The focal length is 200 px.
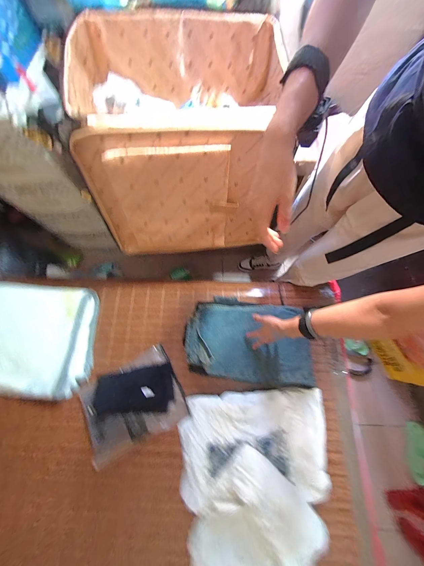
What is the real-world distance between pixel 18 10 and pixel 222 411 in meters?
1.308

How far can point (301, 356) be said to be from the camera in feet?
2.254

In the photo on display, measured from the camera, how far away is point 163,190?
534 millimetres

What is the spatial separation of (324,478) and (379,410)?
701 mm

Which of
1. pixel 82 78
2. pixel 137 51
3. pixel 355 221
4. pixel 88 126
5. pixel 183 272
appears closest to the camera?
pixel 88 126

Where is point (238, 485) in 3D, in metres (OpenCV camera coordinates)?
(0.071, 0.551, 0.545)

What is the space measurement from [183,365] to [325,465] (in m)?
0.536

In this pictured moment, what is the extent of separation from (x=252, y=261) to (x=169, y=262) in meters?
0.495

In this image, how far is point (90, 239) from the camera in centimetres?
111.1

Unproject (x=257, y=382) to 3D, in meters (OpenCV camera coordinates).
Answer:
(0.151, 0.331, 0.668)

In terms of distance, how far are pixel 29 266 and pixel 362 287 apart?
1695 mm

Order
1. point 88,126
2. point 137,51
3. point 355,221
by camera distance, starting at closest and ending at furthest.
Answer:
point 88,126 < point 355,221 < point 137,51

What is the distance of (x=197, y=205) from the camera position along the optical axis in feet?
1.890

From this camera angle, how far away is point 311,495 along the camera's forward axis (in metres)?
0.580

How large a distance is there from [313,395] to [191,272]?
813 mm

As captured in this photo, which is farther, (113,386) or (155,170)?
(113,386)

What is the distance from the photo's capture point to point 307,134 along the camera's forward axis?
31.9 centimetres

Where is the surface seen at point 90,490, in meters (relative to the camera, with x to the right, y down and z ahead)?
(-0.379, 0.645, 0.624)

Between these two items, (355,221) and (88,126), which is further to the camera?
(355,221)

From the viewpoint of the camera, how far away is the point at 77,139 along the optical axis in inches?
16.90

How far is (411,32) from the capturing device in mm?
631

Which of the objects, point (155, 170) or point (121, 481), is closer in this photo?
point (155, 170)

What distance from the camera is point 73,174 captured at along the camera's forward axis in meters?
0.637
